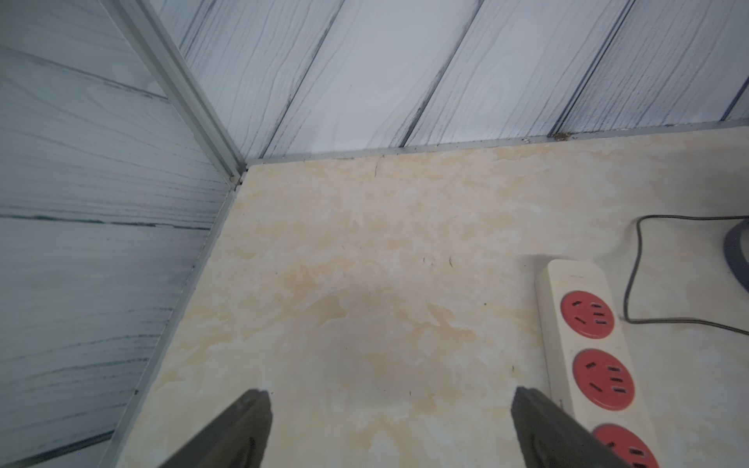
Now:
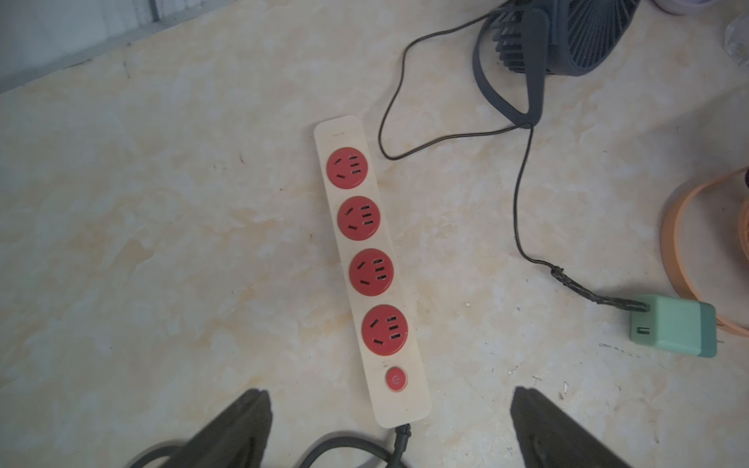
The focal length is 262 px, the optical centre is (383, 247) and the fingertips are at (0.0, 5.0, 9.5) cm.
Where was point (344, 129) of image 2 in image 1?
[584, 274]
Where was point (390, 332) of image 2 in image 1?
out of view
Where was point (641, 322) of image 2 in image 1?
out of view
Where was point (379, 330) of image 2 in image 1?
out of view
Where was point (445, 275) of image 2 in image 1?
out of view
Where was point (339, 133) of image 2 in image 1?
[577, 276]
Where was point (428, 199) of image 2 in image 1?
[678, 386]
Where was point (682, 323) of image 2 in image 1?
out of view
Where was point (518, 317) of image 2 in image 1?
out of view
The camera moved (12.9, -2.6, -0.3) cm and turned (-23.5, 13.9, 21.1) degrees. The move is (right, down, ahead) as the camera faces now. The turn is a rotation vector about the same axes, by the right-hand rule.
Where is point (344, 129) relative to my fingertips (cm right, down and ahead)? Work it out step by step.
Same point in image 1: (584, 274)
Lens distortion: small
Corrected for the turn = (584, 274) rotated by (23.5, -13.9, -21.1) degrees = (489, 108)
Shift in x = 489 - 344 = 145 px
Pixels from centre = 489 - 383 = 106 px
Depth = (focal length * move right - pixels from centre * move ahead) / shift = (262 * 12.9 - 106 * (-0.3)) / 145 = (3379.8 - (-31.8)) / 145 = 3411.6 / 145 = 23.5 cm
Right of the camera ≈ -3.5 cm
Down from the camera ≈ -9.9 cm
From the fingertips = (right, down, depth) - fingertips = (-3.5, -9.9, 23.5) - (0.0, 5.0, 9.5) = (-3.5, -14.9, 14.0) cm
Is that point where the fingertips would close? no
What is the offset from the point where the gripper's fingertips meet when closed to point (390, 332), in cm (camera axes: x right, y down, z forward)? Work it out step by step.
Same point in image 1: out of view, so can't triangulate
Estimated depth ≈ 20.9 cm
Right of the camera ≈ 0.6 cm
Down from the camera ≈ 6.3 cm
From the fingertips = (right, down, depth) - fingertips = (0.6, 6.3, 20.9) - (0.0, 5.0, 9.5) = (0.6, 1.3, 11.4) cm
Is that point where the fingertips would close? no
